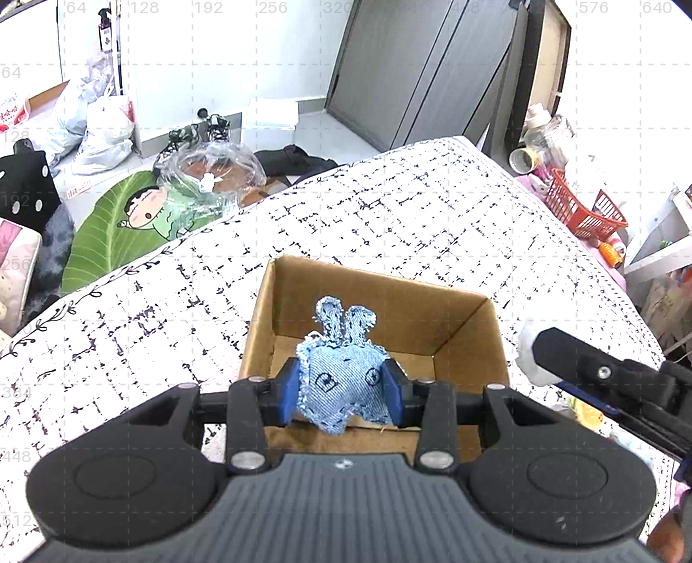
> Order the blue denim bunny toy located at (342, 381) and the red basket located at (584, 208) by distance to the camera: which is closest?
the blue denim bunny toy
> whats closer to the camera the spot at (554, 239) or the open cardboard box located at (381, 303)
the open cardboard box located at (381, 303)
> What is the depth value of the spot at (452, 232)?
0.368 m
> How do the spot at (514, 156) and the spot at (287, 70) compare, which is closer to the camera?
the spot at (514, 156)
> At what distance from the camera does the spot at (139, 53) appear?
0.634 m
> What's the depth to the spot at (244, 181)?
0.916 m
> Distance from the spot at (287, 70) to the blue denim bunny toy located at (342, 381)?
1.345 m
